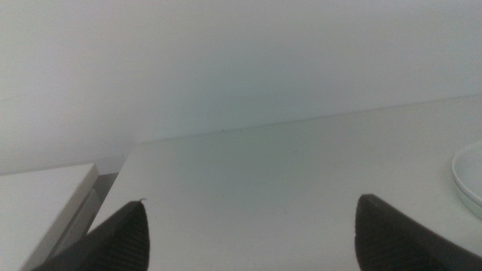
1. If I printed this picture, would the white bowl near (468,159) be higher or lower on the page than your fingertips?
higher
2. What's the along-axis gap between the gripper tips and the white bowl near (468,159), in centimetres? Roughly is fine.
29 cm
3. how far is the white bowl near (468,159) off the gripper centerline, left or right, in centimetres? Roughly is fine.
29 cm right
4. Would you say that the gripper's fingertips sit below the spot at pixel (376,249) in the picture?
no
